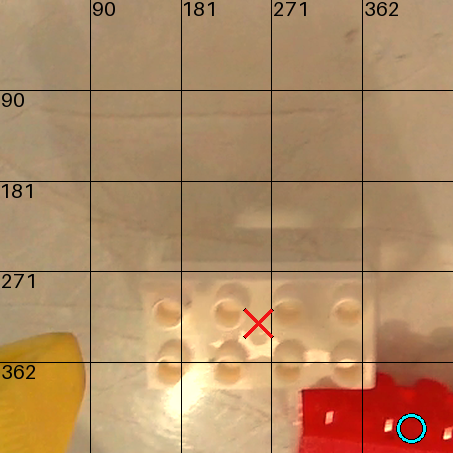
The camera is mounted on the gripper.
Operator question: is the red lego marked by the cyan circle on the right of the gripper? yes
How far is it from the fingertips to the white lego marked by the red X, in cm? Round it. 4 cm
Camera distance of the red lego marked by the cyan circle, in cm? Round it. 13 cm
